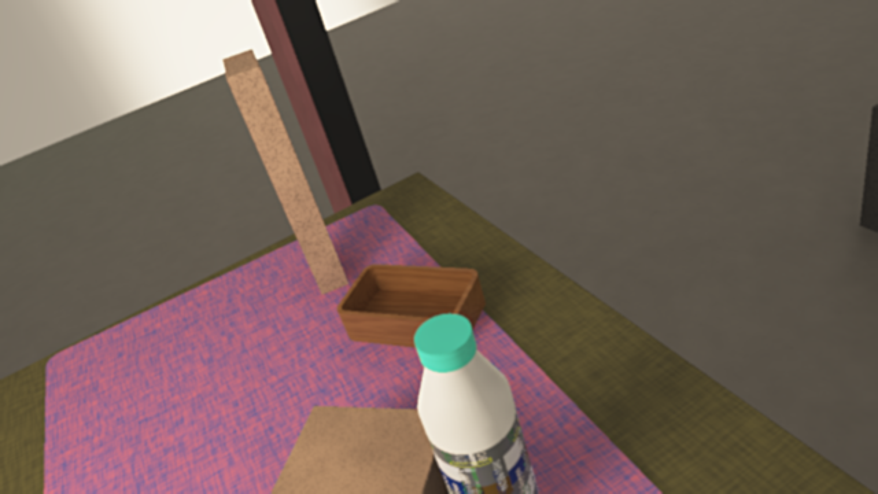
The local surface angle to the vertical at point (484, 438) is 0°.
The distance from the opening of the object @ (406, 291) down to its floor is 2.8 cm.
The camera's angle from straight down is 56°.
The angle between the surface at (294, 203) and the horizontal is 90°.
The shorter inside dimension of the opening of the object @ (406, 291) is 6.0 cm.
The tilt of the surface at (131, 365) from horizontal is 0°.
